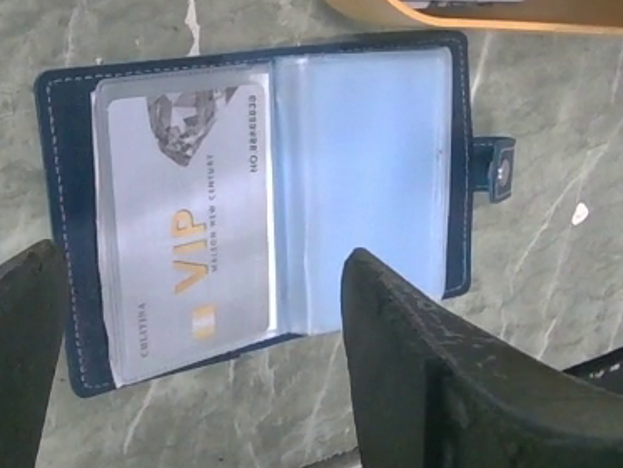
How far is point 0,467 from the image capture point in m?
0.106

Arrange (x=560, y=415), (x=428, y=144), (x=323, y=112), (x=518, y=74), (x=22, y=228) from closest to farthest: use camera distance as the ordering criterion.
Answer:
(x=560, y=415), (x=22, y=228), (x=323, y=112), (x=428, y=144), (x=518, y=74)

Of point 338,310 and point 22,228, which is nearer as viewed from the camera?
point 22,228

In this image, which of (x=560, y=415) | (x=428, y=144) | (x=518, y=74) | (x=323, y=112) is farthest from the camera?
(x=518, y=74)

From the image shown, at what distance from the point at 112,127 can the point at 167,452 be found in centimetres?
11.9

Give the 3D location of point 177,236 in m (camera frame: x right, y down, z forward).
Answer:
(-0.041, 0.001, 0.221)

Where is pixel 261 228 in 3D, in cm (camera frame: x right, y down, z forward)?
(-1.7, -0.2, 23.9)

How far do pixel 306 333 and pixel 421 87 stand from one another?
95mm

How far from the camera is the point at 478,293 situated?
1.017 ft

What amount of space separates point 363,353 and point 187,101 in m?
0.114

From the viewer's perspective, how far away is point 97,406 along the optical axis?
0.773ft

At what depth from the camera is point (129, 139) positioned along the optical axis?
0.666ft

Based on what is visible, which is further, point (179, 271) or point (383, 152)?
point (383, 152)

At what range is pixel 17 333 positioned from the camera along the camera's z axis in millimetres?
112

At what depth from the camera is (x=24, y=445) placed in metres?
0.118

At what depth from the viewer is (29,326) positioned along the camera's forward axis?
11.7 centimetres

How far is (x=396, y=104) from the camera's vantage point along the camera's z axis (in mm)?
251

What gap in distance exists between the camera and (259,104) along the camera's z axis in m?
0.228

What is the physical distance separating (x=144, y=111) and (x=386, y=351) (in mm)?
123

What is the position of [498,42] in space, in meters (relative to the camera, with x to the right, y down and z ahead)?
(0.072, -0.075, 0.284)

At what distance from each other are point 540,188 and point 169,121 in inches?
6.80

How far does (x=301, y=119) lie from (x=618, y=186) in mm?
174
